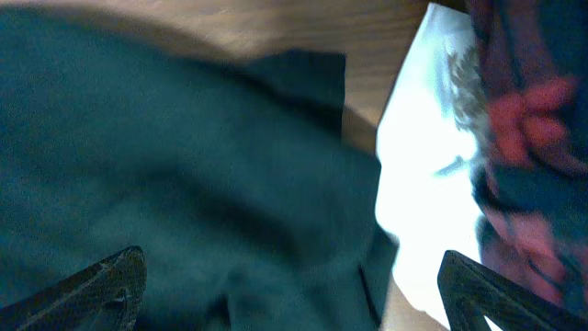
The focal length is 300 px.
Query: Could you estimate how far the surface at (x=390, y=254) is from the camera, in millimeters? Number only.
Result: 196
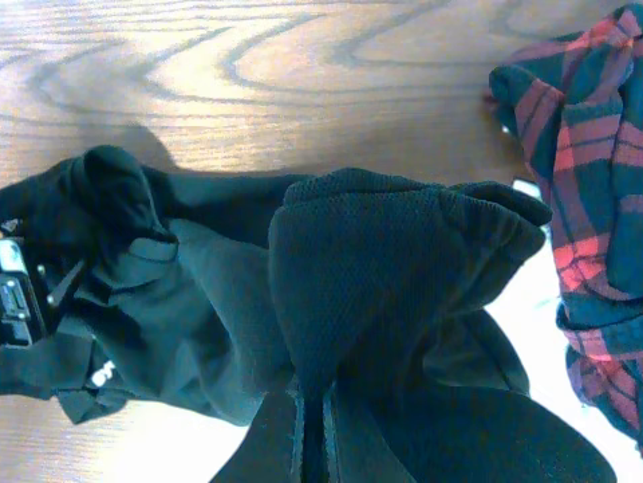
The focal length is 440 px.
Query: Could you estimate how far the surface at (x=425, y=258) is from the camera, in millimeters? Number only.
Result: 100
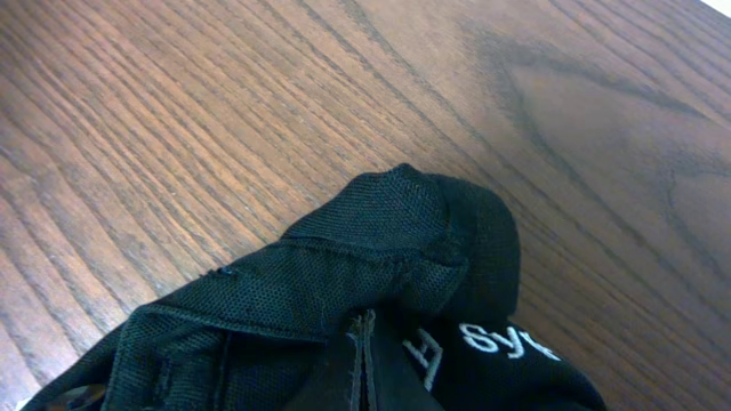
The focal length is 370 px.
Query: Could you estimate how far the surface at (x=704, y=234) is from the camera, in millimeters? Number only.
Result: 158
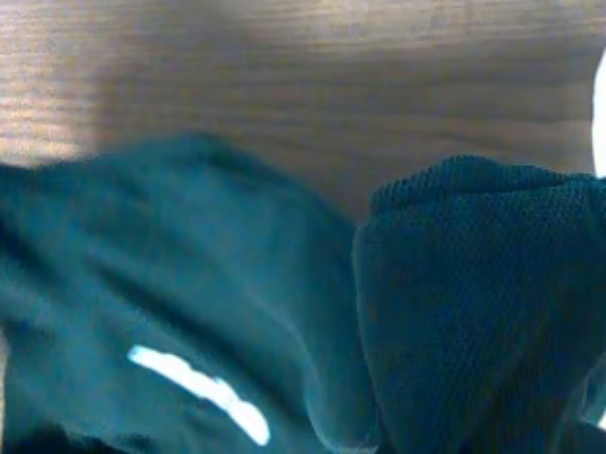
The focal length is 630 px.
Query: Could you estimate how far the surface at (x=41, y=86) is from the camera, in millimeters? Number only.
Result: 523
